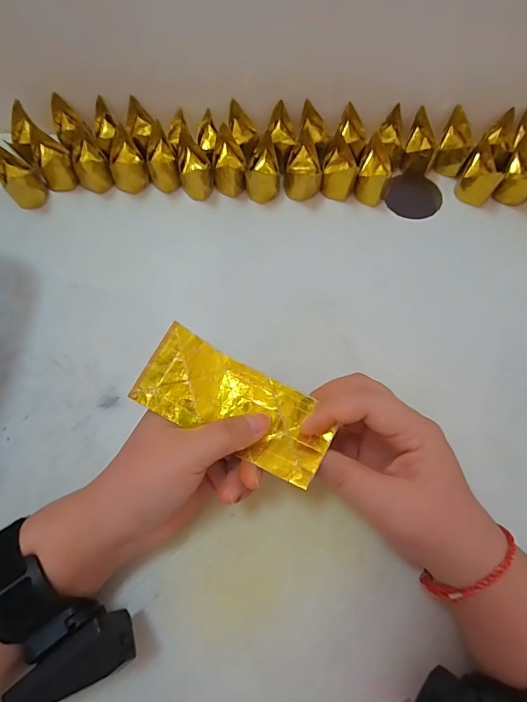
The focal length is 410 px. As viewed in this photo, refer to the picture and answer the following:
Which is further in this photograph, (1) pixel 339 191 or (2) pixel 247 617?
(1) pixel 339 191

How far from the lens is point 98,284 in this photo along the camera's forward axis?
37.3cm

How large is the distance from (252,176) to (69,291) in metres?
0.20

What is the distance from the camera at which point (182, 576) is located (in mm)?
293

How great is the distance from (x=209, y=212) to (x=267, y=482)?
0.27 m

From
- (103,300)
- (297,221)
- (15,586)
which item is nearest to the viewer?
(15,586)

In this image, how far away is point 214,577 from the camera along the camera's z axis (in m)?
0.29

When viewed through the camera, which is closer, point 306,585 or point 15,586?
point 15,586

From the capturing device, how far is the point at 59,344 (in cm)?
35.9

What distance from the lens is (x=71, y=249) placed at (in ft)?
1.28

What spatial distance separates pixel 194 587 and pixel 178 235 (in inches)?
11.98

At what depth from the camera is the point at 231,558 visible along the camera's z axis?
29.8 centimetres

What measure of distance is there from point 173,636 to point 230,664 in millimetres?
43

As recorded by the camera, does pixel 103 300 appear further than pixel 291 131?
No

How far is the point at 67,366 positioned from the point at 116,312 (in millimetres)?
63

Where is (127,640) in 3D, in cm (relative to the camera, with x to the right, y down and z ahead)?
(-8.1, 17.4, 24.4)

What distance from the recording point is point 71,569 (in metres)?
0.24

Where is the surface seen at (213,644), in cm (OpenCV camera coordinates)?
(-3.4, 20.1, 27.9)

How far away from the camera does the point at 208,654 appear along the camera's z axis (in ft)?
0.91

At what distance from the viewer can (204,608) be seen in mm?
287

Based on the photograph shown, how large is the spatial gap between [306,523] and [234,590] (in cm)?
6.9

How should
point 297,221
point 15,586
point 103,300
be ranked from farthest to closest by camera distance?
point 297,221, point 103,300, point 15,586

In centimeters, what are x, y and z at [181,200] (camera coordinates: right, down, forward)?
(-8.4, -15.5, 41.7)
